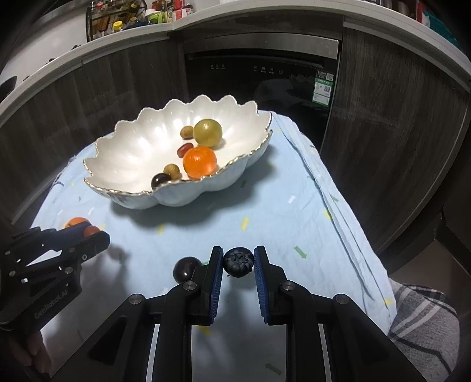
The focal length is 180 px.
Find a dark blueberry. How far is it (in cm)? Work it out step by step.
Pixel: (238, 260)
Edge pixels: (233, 276), (243, 247)
Size in the image = √((243 - 233)² + (276 - 247)²) = 31 px
Physical size ≈ 2.0 cm
Distance = focal length · physical size / size in the image = 180 · 2.0 / 31 = 11.6 cm
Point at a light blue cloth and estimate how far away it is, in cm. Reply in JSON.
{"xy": [287, 206], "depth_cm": 20.5}
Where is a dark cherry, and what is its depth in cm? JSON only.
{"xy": [184, 269], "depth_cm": 13.9}
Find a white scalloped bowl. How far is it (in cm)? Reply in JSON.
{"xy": [141, 146], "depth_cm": 29.8}
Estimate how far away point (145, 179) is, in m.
0.243
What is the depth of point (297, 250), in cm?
16.6
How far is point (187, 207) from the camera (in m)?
0.211
